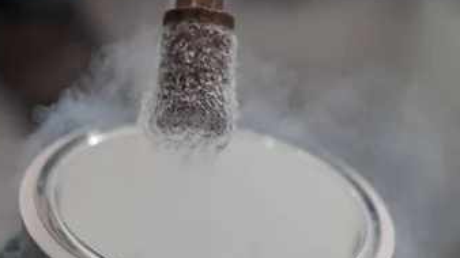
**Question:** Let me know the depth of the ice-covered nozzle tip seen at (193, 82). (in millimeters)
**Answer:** It's 732 mm away.

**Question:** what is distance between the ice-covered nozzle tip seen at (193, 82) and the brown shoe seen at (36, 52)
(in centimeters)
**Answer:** It comes to 63.1 cm.

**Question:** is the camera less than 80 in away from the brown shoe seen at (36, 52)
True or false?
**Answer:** True

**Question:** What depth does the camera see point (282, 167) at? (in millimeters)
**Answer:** It's 811 mm away.

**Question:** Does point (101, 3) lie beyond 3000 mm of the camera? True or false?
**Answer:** False

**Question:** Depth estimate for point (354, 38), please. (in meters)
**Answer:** Depth: 1.332 m.

